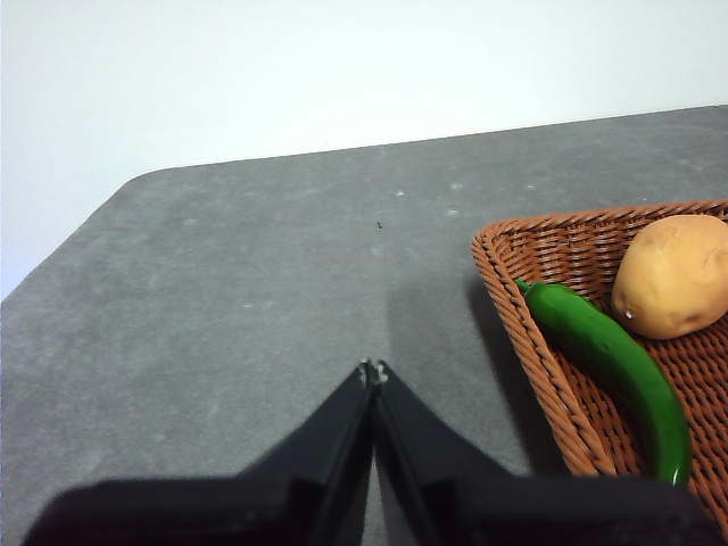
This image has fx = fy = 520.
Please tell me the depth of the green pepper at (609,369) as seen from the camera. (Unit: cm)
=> 26.6 centimeters
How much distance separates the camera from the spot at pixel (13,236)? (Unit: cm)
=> 78.3 centimeters
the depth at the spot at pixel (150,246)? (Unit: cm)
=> 53.0 centimeters
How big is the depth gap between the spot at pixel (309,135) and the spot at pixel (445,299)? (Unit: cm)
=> 34.8 centimeters
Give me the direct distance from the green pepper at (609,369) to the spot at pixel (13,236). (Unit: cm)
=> 84.8 centimeters
